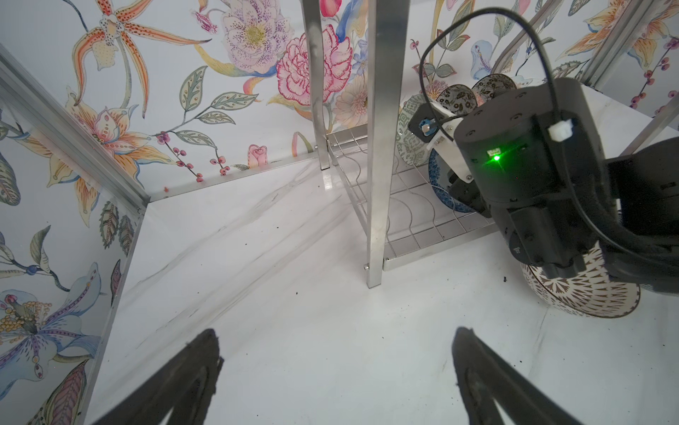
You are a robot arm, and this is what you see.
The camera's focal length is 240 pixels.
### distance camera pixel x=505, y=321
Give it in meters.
Approx. 0.311 m.

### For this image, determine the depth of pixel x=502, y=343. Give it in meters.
Approx. 0.299 m.

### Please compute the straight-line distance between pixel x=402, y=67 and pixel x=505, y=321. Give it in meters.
Approx. 0.330 m.

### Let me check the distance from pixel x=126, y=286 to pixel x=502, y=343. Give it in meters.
Approx. 0.569 m.

